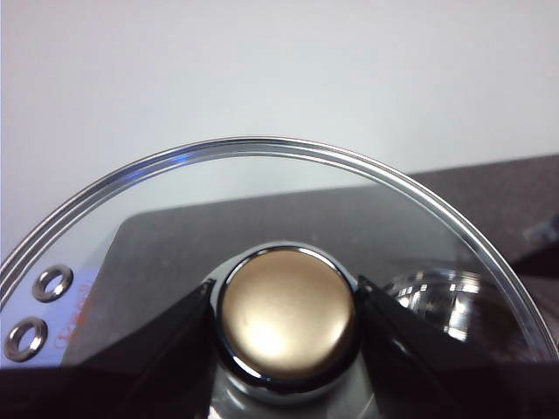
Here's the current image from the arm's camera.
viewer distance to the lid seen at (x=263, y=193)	97.5 centimetres
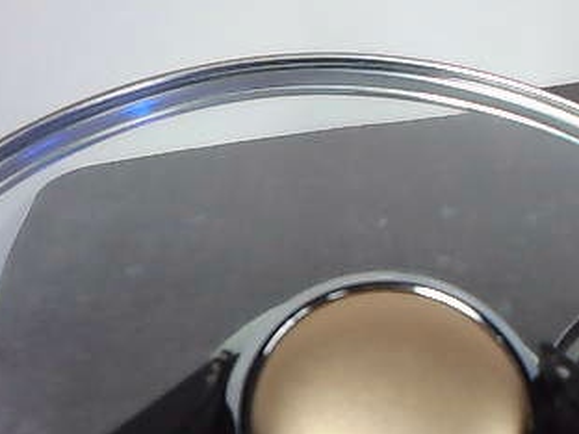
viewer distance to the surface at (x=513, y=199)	79.2 centimetres
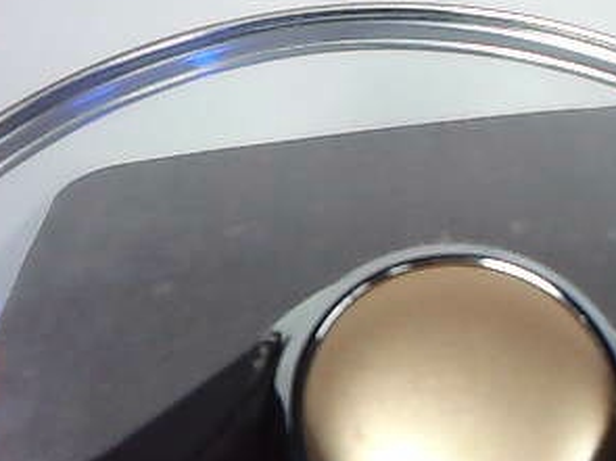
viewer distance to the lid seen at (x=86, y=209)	93.0 centimetres
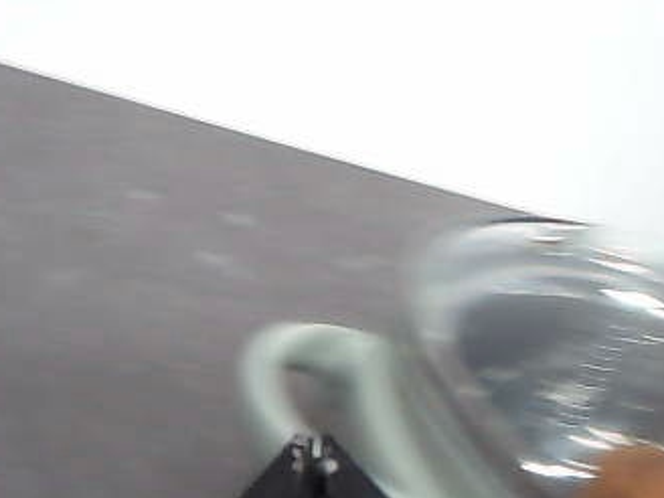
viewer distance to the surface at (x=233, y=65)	77.6 centimetres
